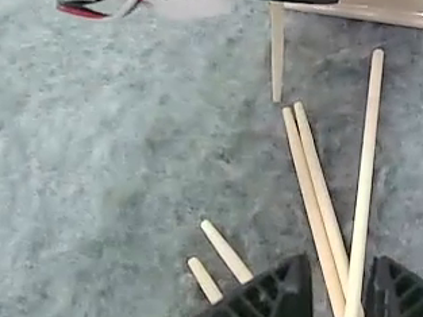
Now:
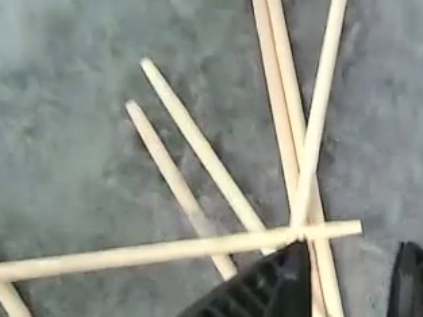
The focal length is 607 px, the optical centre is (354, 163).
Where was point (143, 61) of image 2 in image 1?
[202, 222]
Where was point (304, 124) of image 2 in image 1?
[347, 258]
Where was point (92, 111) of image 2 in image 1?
[158, 269]
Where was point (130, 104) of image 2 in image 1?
[191, 260]
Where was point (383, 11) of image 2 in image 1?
[407, 155]
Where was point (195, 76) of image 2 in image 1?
[247, 229]
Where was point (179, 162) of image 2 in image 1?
hidden
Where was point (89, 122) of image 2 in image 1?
[155, 278]
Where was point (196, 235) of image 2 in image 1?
out of view
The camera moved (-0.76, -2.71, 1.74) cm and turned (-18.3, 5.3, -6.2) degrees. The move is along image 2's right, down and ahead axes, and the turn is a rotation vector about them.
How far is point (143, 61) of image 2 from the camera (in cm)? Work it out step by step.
Match in image 1: (202, 222)
Lens distortion: small
Without the rotation = (202, 222) rotated by (18.3, -5.3, 6.2) degrees = (141, 4)
Parallax in y = 4 - 61 = -57 px
Pixels from centre = 4 - 163 = -159 px
Depth = (focal length · move down - pixels from centre · move ahead) / parallax = (607 · (-2.71) - (-159) · 1.74) / (-57) = (-1644.97 - (-276.66)) / (-57) = -1368.31 / (-57) = 24.0 cm
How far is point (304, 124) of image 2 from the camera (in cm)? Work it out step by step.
Match in image 1: (347, 258)
Lens distortion: small
Without the rotation = (347, 258) rotated by (18.3, -5.3, 6.2) degrees = (290, 58)
Parallax in y = 58 - 124 = -66 px
Pixels from centre = 58 - 163 = -105 px
Depth = (focal length · move down - pixels from centre · move ahead) / parallax = (607 · (-2.71) - (-105) · 1.74) / (-66) = (-1644.97 - (-182.7)) / (-66) = -1462.27 / (-66) = 22.2 cm
